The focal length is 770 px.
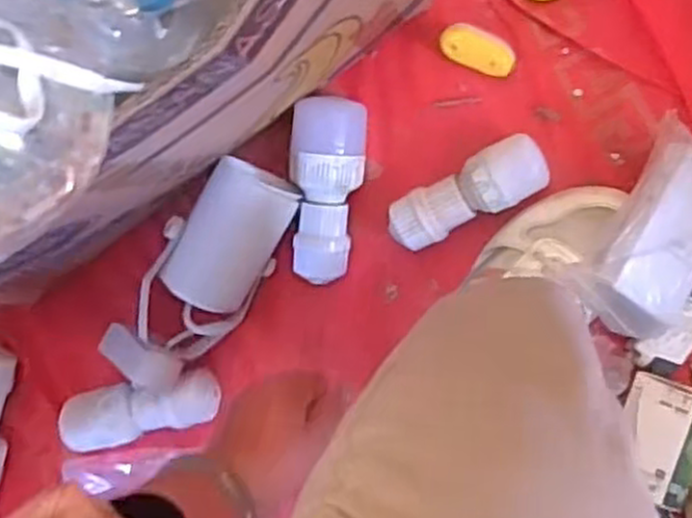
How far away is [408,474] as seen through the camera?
8.62 inches

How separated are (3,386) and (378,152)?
384 mm

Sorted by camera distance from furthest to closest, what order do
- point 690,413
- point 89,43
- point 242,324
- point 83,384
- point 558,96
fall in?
point 83,384 → point 242,324 → point 558,96 → point 690,413 → point 89,43

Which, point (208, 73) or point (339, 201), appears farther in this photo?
point (339, 201)

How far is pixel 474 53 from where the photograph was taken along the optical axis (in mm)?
587

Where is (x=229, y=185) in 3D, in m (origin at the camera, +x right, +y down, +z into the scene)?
(-0.086, -0.057, 0.594)

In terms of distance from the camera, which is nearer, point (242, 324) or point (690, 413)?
point (690, 413)

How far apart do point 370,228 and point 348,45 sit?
0.15m

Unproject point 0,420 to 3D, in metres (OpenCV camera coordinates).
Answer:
(-0.296, 0.137, 0.734)

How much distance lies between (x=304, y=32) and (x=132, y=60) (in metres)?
0.12

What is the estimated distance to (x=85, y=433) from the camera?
67.8 cm

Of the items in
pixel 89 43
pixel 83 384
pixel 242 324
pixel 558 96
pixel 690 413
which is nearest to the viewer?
pixel 89 43

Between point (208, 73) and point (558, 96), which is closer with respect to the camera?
point (208, 73)

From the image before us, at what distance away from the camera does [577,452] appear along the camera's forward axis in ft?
0.77

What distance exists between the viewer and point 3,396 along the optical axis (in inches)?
28.37

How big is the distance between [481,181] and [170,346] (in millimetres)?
275

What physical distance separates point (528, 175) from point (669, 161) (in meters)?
0.10

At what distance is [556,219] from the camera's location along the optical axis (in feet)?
1.82

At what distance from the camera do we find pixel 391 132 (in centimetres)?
62.1

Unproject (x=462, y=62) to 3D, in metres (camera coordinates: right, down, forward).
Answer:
(0.092, -0.157, 0.592)

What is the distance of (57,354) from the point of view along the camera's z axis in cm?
73.7

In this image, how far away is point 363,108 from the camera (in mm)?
598

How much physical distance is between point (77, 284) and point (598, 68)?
48.4 centimetres
